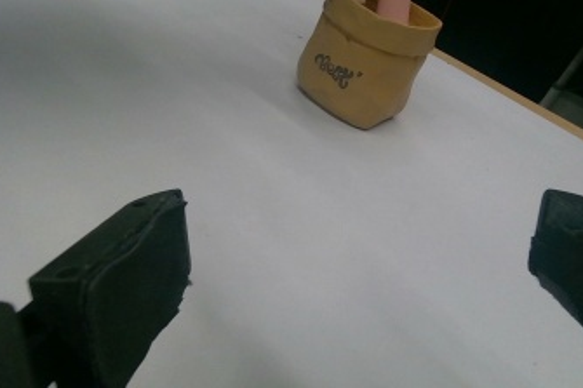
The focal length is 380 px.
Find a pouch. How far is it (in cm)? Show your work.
Location: (362, 56)
Opposite edges: (314, 31), (413, 79)
Apparent size = √((413 − 314)² + (79 − 31)²) = 110 px
True size ≈ 7.4 cm
Distance from the camera = focal length × true size / apparent size = 380 × 7.4 / 110 = 25.6 cm
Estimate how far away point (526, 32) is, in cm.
153.5
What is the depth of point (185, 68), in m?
0.27
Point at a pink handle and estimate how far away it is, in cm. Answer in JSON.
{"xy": [397, 7], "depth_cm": 25.6}
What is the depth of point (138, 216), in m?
0.07
